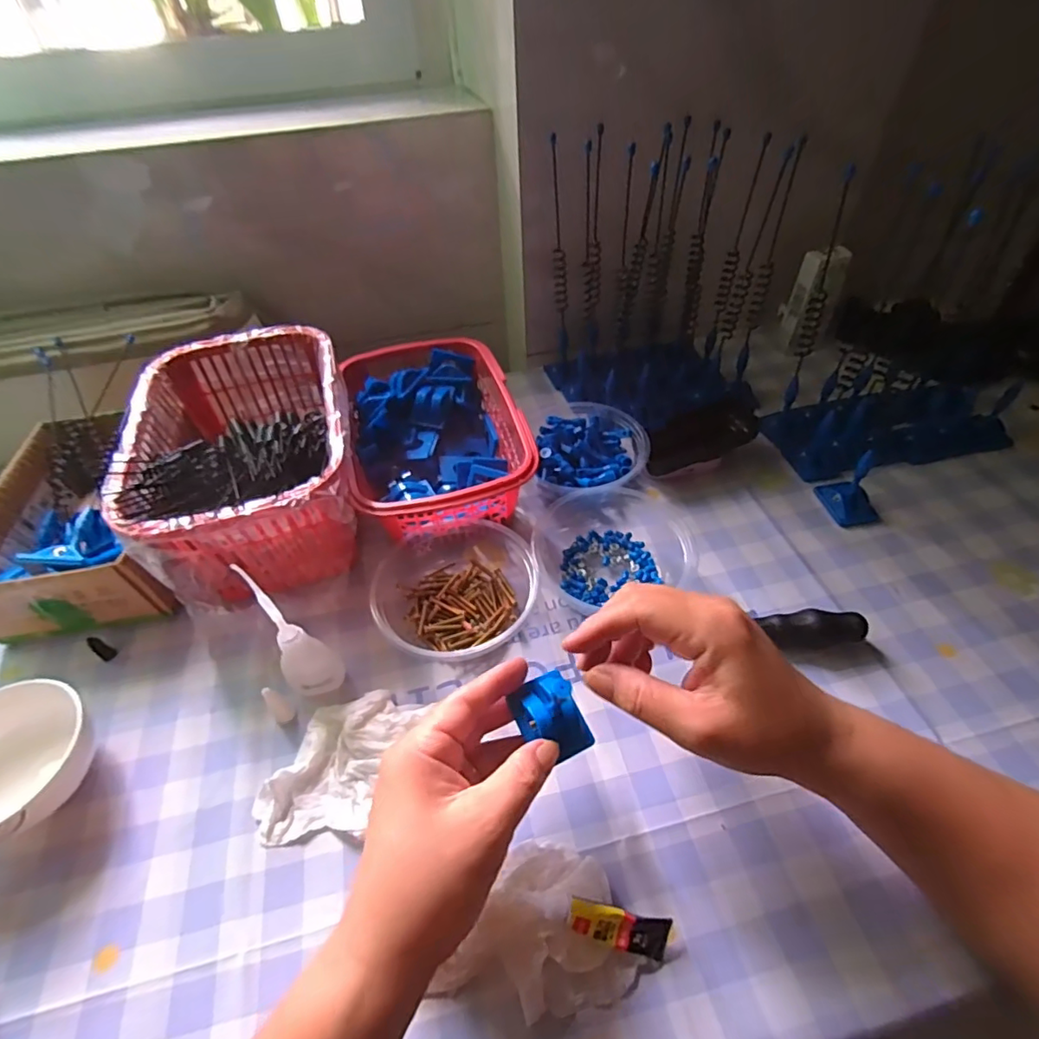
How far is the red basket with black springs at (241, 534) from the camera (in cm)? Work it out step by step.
Edge pixels: (228, 334), (228, 609)
Actual span ~ 22.9 cm
Apparent span = 609 - 334 = 275 px
Focal length ~ 540 px
Distance from the camera = focal length * actual span / apparent span = 540 * 22.9 / 275 = 45.0 cm
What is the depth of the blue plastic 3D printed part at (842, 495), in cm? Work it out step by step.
Edge pixels: (867, 450), (867, 525)
Actual span ~ 6.3 cm
Apparent span = 525 - 450 = 75 px
Distance from the camera = focal length * actual span / apparent span = 540 * 6.3 / 75 = 45.4 cm
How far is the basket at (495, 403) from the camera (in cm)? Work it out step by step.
Edge pixels: (440, 338), (438, 527)
Actual span ~ 16.9 cm
Apparent span = sqrt((440 - 438)**2 + (527 - 338)**2) = 189 px
Distance from the camera = focal length * actual span / apparent span = 540 * 16.9 / 189 = 48.3 cm
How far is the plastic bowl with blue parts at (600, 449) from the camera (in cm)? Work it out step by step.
Edge pixels: (538, 449), (649, 449)
Actual span ~ 10.1 cm
Apparent span = 649 - 538 = 111 px
Distance from the camera = focal length * actual span / apparent span = 540 * 10.1 / 111 = 49.1 cm
